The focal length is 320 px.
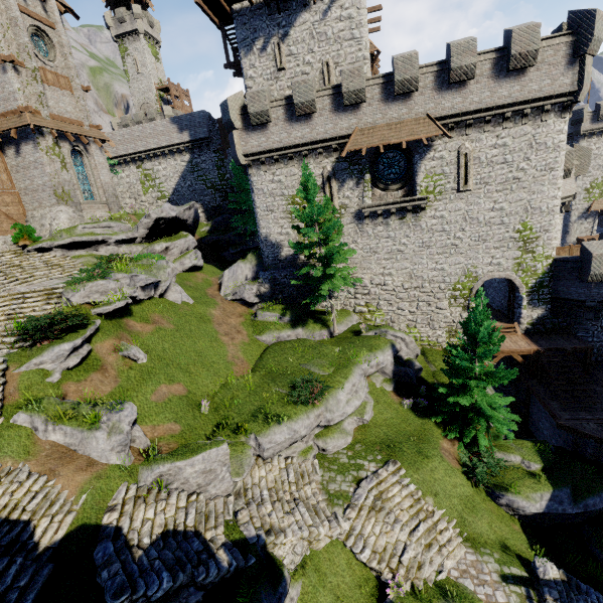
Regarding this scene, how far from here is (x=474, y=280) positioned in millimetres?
22188

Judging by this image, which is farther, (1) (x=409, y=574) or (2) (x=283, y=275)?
(2) (x=283, y=275)

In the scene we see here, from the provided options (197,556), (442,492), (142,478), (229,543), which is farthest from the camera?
(442,492)

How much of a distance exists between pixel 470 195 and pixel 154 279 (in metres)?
20.3

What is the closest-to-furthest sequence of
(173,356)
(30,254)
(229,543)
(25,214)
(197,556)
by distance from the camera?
(197,556), (229,543), (173,356), (30,254), (25,214)

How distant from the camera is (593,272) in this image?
62.6 feet

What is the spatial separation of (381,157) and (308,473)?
19550 mm

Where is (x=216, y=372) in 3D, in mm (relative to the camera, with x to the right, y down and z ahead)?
(-4658, 3954, 17634)

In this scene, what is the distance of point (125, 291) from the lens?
17548 millimetres

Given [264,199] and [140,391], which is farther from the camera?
[264,199]

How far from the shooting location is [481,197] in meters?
20.6

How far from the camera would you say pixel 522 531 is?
543 inches

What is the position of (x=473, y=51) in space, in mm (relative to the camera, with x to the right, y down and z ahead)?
(9340, -13526, 17839)

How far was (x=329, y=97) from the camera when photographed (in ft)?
66.4

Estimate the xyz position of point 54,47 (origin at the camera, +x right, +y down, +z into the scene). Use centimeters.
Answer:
(-1776, -1823, 2361)

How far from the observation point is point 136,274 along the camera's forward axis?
18.4m

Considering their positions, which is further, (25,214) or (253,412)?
(25,214)

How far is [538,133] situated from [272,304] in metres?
19.1

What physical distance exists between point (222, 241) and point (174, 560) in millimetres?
29971

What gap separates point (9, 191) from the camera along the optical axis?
22407 mm

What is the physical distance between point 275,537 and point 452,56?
2446 centimetres

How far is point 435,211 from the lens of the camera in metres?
21.4

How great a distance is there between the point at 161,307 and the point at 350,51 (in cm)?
2286
